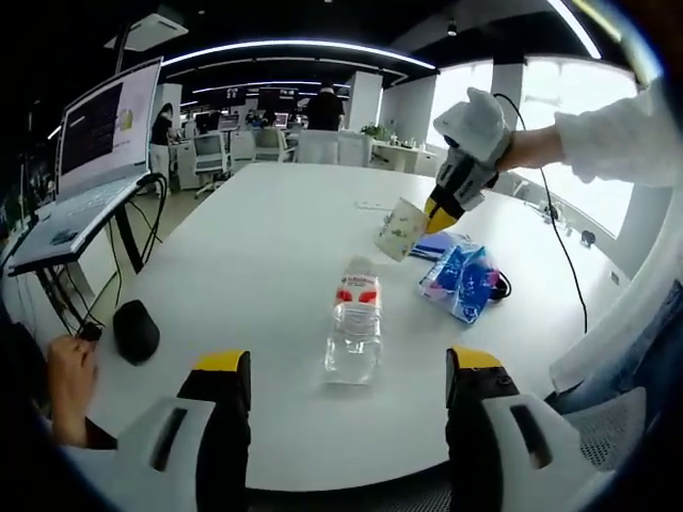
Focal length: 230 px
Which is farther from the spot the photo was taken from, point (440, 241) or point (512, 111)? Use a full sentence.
Measured from the camera, the farther of point (440, 241) and point (512, 111) is point (512, 111).
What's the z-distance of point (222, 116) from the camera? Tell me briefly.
Point (222, 116) sits 2.60 m from the camera.
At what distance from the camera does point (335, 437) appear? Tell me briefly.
Looking through the camera, point (335, 437) is about 0.15 m away.
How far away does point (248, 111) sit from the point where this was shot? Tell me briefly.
The depth at point (248, 111) is 2.71 m.
